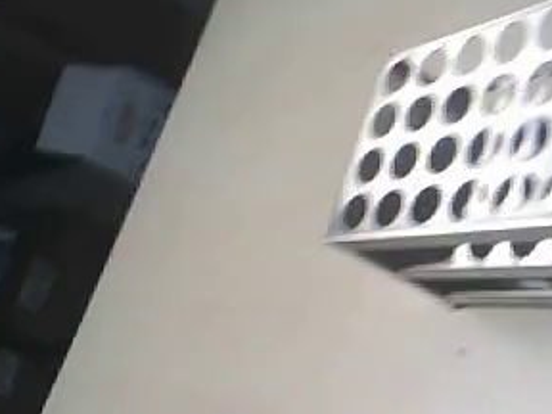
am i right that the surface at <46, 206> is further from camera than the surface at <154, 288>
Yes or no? yes
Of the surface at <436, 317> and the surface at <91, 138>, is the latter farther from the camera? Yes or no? yes
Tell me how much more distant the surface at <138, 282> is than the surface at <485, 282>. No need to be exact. Looks like 19 in.
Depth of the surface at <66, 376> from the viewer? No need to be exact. The surface at <66, 376> sits about 38 in away.
